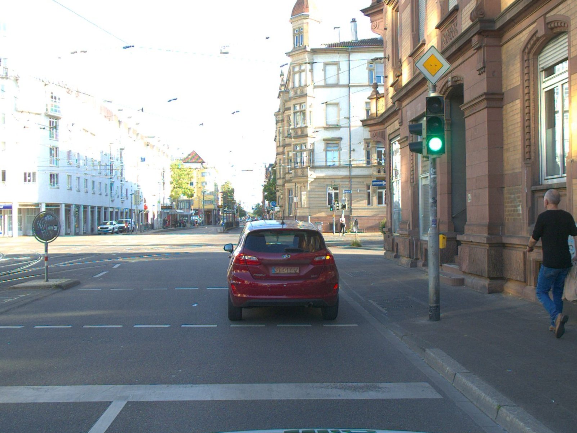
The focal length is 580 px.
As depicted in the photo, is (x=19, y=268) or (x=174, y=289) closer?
(x=174, y=289)

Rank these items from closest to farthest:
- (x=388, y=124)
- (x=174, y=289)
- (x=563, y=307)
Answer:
(x=563, y=307), (x=174, y=289), (x=388, y=124)

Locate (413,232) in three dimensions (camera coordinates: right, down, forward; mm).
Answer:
(3437, 426, 16014)

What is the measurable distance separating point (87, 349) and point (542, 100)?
803 cm

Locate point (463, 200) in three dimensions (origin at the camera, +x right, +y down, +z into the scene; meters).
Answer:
(4.09, -0.35, 13.55)

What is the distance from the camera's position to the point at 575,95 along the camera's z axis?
328 inches

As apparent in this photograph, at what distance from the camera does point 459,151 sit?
13.6 m

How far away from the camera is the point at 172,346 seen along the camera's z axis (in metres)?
7.05

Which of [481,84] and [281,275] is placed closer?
[281,275]

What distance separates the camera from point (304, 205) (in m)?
59.6

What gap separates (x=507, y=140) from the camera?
35.1 ft

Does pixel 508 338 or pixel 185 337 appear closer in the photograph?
pixel 508 338

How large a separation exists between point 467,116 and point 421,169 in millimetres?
4473

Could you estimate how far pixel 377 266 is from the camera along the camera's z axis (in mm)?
16744

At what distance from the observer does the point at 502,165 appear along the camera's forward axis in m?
10.7

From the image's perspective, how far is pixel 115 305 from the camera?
10355mm

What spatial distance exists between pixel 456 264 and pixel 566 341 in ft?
21.2

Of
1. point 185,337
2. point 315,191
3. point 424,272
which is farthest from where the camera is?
point 315,191

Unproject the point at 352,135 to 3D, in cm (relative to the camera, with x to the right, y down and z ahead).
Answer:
(645, -776, 5864)

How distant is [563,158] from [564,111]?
2.31 feet

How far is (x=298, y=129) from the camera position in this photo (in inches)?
2331

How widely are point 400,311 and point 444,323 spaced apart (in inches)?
50.9

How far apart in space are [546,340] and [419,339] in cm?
146
